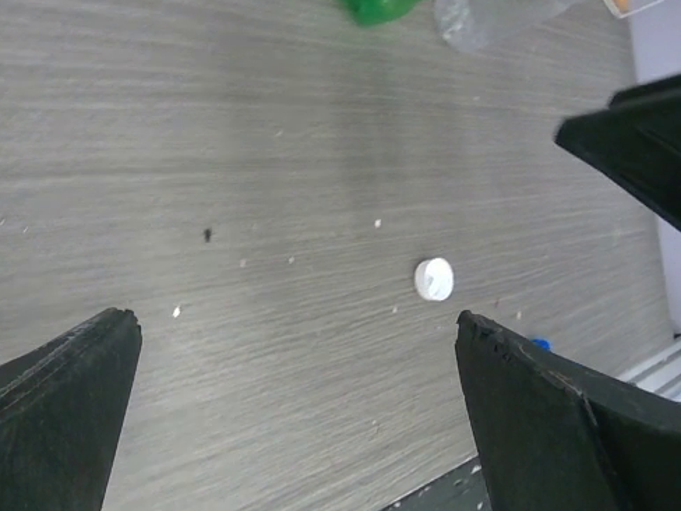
### Does point 455,228 fall at a range of less than 64 centimetres from the camera?
yep

### What distance separates point 561,112 from the camera? Roughly is fine. Write numbers in words.
fifty-eight centimetres

### Estimate the depth separation of point 630,3 relative to point 207,78. Roughly is fine. Write numbers in words.
thirty-nine centimetres

### What depth does the camera see point 260,479 at? Roughly is fine. Write numbers in words.
thirty-one centimetres

### Report the point-to-point distance between point 630,3 and point 455,228. Roughly is fine. Write numbers in words.
forty-seven centimetres

### What distance is point 381,165 from the camera at? Roughly is fine. Write numbers in words.
thirty-nine centimetres

